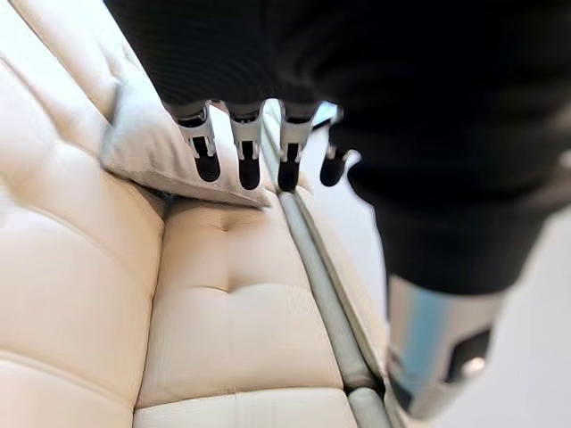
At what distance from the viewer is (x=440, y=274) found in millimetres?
62

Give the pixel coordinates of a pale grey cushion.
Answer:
(152,148)

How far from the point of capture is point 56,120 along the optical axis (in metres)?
0.485

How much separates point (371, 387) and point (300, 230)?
0.374 m

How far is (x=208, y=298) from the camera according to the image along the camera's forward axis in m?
0.513

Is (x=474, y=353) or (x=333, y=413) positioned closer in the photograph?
(x=474, y=353)

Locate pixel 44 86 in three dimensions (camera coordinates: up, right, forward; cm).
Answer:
(24.9, -42.7, 48.3)

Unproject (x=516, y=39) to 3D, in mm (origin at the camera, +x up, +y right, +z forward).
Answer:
(25, 29, 36)

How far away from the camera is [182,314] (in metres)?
0.486

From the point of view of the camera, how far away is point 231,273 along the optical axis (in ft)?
1.849

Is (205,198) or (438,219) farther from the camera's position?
(205,198)

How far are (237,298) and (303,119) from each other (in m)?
0.452

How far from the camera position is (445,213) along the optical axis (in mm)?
51

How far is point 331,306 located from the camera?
53.3 centimetres

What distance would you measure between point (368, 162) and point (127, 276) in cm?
49.0

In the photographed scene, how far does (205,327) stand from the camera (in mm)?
466

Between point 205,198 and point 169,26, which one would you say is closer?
point 169,26
